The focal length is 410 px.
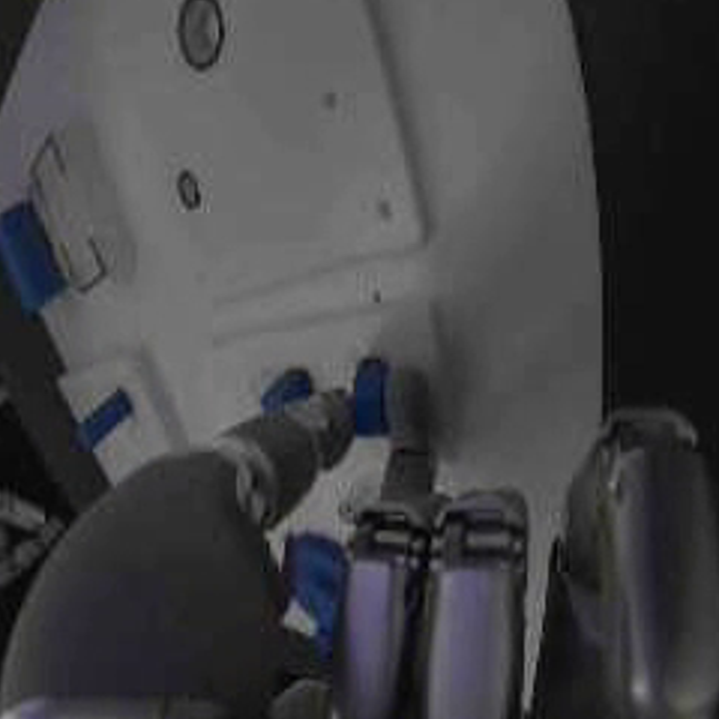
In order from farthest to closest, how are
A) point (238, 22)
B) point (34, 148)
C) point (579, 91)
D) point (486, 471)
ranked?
point (34, 148) → point (486, 471) → point (238, 22) → point (579, 91)

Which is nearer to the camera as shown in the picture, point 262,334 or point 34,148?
point 262,334

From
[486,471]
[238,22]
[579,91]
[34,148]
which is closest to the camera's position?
[579,91]

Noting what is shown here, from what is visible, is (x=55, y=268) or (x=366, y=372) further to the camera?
(x=55, y=268)

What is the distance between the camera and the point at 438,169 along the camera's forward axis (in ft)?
0.404

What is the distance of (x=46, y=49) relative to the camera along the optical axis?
6.67 inches

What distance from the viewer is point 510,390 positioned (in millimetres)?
140

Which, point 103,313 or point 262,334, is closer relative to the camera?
point 262,334

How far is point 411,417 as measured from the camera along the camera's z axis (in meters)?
0.152

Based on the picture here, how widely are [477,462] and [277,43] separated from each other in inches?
5.53

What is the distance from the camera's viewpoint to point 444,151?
0.120 metres

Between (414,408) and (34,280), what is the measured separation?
26.0cm

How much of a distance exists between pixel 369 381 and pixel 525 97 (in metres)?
0.088

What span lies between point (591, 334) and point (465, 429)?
0.056 m

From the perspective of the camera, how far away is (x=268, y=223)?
0.147 metres

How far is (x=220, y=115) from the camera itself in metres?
0.137

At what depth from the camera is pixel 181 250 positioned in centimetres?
18.0

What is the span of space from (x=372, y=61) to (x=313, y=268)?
61mm

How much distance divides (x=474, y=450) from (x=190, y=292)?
5.74 inches

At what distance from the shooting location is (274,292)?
0.557 ft

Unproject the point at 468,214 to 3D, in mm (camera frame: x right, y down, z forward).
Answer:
(34, -37, 124)

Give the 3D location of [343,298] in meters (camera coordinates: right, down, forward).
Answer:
(-0.006, -0.019, 0.157)

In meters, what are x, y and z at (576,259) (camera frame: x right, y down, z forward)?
(0.065, -0.026, 0.114)
